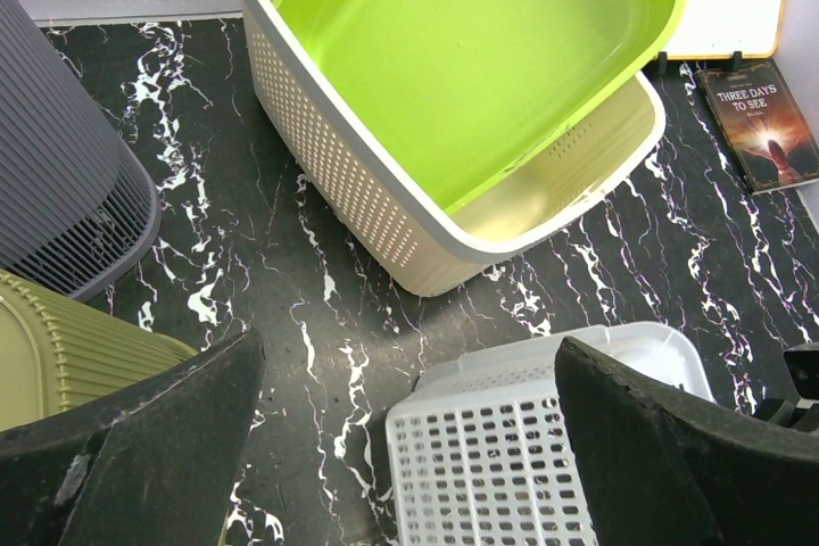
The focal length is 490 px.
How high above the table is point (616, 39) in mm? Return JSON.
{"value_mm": 217}
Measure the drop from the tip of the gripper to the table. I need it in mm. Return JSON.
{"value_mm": 366}
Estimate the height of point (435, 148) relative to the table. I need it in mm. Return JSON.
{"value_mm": 68}
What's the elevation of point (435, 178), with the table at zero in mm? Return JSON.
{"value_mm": 60}
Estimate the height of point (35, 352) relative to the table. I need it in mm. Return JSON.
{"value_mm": 299}
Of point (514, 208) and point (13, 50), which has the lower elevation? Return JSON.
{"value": "point (514, 208)"}
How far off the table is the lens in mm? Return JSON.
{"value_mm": 510}
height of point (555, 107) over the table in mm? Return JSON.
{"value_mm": 166}
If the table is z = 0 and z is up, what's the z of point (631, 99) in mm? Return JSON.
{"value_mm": 182}
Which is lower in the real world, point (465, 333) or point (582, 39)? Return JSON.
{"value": "point (465, 333)"}
